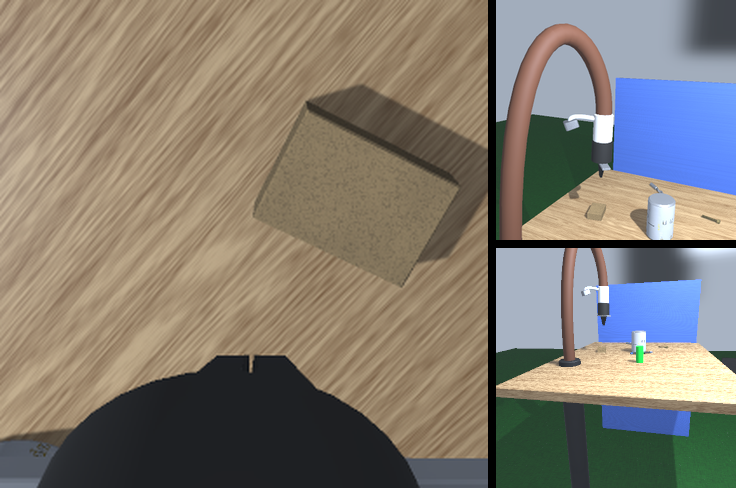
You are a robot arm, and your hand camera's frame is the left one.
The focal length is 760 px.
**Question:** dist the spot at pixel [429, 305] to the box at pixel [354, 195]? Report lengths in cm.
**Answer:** 6.8cm

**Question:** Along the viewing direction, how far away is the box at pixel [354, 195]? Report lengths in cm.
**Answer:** 27.4cm

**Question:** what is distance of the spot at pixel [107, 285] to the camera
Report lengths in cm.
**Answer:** 31.4cm

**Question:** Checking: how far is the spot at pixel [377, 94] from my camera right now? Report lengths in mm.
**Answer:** 283mm

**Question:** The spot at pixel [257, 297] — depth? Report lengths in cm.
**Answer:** 31.3cm

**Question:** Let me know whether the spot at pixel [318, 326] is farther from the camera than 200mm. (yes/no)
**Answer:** Yes

